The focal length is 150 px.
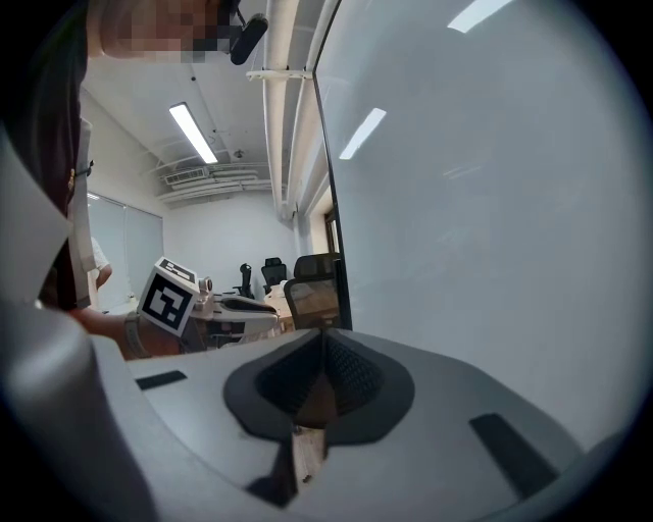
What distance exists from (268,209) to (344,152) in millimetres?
3297

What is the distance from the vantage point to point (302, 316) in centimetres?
98.6

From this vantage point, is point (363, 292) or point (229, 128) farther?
point (229, 128)

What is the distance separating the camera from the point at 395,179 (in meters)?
0.15

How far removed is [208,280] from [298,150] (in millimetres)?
1239

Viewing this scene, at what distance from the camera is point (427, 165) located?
108 millimetres

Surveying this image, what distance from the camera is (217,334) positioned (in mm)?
172

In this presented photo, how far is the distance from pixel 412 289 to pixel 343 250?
17.5cm

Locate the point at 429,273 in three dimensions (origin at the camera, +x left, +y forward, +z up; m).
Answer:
(-0.094, 0.126, -0.017)

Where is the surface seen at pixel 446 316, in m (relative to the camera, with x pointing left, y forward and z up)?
(-0.104, 0.109, -0.053)

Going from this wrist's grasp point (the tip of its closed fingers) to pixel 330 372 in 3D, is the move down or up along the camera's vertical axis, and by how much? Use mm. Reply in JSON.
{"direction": "down", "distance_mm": 29}

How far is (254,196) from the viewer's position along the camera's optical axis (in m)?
3.08

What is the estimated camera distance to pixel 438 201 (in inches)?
4.20

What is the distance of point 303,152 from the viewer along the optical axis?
43.96 inches

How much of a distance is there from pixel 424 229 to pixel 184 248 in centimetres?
403.3

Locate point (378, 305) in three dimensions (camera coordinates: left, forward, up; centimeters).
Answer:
(-7.5, 21.6, -7.3)

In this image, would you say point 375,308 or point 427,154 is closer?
point 427,154

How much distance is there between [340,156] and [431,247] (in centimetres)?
23.4

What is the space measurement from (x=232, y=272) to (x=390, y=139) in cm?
347.4

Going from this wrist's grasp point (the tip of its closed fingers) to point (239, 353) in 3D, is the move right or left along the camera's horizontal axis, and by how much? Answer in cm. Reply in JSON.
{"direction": "left", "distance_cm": 3.7}

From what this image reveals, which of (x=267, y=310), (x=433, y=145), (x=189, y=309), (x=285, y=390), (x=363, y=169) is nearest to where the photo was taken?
(x=285, y=390)

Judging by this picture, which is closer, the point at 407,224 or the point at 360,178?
the point at 407,224

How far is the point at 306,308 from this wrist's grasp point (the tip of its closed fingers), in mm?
960

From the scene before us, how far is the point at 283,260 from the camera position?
319.6cm

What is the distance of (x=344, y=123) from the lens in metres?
0.22

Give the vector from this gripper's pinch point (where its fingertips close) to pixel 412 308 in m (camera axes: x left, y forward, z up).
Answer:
(-0.099, 0.043, -0.004)

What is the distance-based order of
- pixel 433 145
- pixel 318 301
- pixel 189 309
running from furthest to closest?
pixel 318 301 > pixel 189 309 > pixel 433 145
